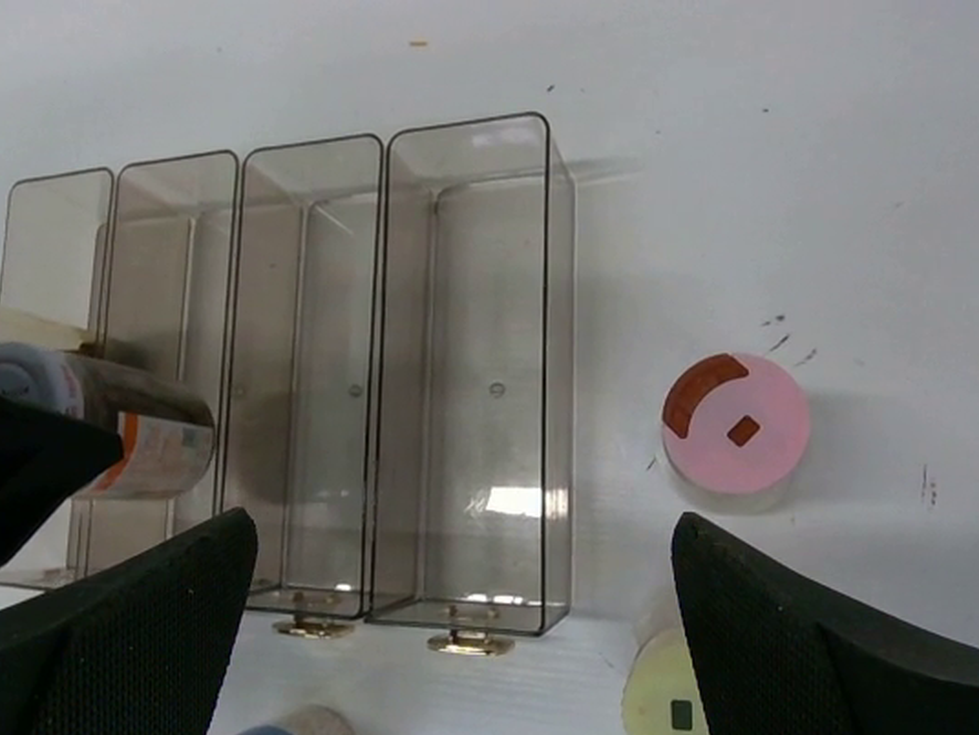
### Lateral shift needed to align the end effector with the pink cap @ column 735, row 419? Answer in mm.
Should be 86 millimetres to the right.

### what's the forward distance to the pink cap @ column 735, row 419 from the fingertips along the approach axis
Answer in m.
Estimated 0.073 metres.

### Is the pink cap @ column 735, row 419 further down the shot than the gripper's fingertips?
No.

